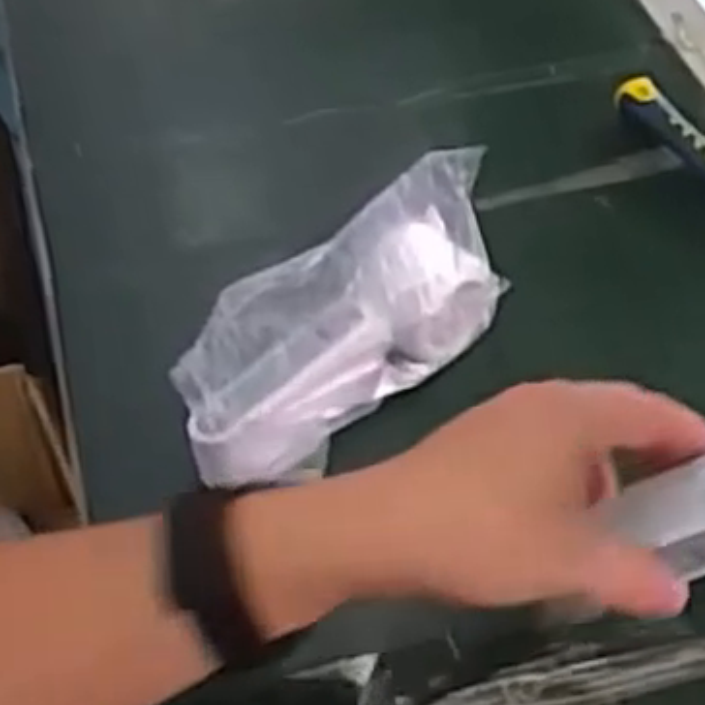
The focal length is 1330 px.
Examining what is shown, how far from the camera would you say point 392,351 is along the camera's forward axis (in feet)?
2.037

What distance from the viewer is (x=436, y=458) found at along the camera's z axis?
44.5 cm

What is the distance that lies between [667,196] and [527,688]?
317mm

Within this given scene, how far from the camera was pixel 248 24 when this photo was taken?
886 millimetres

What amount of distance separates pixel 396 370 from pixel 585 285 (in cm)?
14.0

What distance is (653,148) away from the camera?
2.502ft

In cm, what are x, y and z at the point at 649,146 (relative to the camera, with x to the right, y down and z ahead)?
(17.2, -11.9, 76.4)

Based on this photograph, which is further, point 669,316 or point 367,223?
point 669,316

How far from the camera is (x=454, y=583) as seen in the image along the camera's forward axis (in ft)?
1.446

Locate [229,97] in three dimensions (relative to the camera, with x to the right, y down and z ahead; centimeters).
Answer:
(-7.9, -16.4, 87.4)

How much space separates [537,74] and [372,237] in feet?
0.860

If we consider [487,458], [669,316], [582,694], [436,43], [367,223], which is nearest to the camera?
[487,458]

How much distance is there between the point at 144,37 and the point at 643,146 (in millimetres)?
349

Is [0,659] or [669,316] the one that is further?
[669,316]

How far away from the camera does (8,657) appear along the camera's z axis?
45.8 cm

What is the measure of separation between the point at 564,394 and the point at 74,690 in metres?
0.195

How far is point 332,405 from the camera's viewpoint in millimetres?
614

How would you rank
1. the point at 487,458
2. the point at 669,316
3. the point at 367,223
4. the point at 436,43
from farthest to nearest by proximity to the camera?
the point at 436,43
the point at 669,316
the point at 367,223
the point at 487,458

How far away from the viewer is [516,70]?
2.726ft

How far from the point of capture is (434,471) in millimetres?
441

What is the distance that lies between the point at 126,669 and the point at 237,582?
5.1cm

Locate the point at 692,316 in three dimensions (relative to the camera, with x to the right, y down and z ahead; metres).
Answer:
(0.177, -0.019, 0.684)
